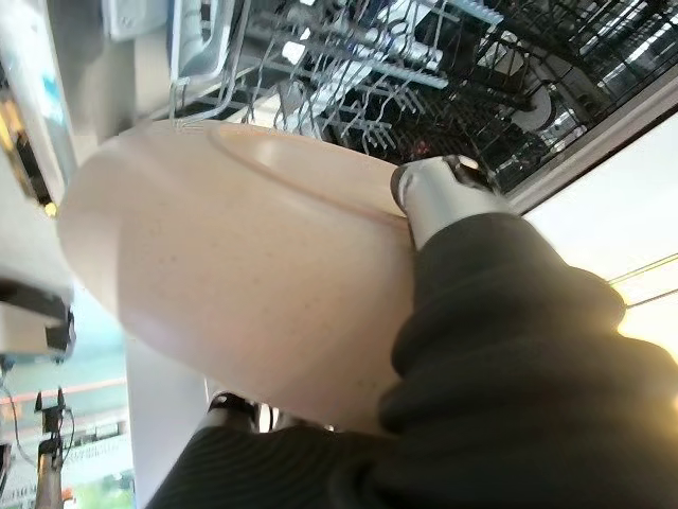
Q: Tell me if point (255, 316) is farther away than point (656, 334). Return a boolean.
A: false
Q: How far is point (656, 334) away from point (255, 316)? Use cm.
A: roughly 82.5 cm
